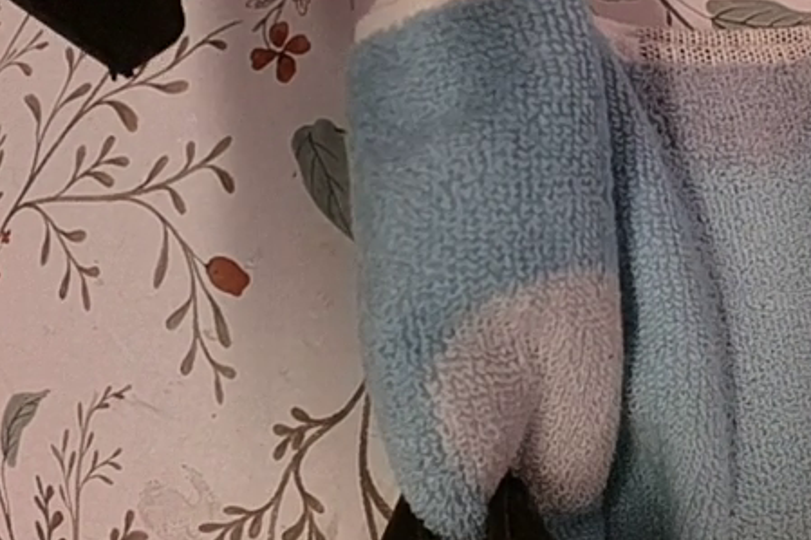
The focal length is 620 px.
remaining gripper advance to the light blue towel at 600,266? ~0.010 metres.
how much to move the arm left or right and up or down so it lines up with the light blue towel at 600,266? Right by 0.019 metres / up by 0.041 metres.
